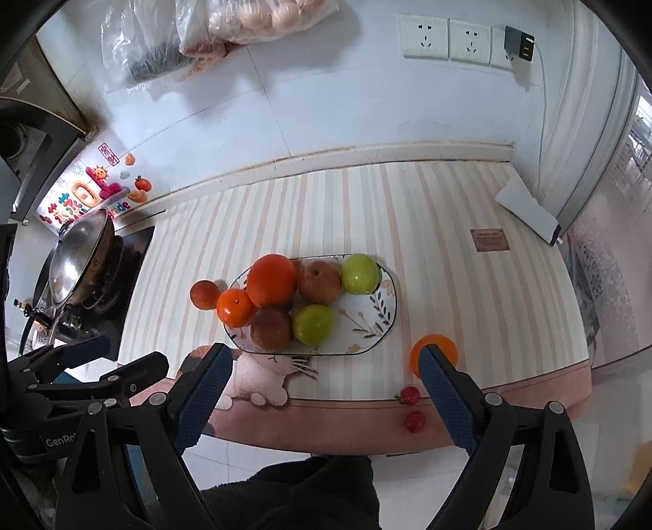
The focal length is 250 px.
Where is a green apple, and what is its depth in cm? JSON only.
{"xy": [361, 274], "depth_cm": 34.2}
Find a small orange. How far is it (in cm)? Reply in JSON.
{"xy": [234, 310], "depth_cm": 35.8}
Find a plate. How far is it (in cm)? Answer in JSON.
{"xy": [363, 317], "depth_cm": 36.3}
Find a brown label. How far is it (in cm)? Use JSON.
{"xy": [487, 240], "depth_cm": 38.1}
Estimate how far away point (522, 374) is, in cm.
26.9
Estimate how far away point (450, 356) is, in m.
0.278
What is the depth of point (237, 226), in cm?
52.1
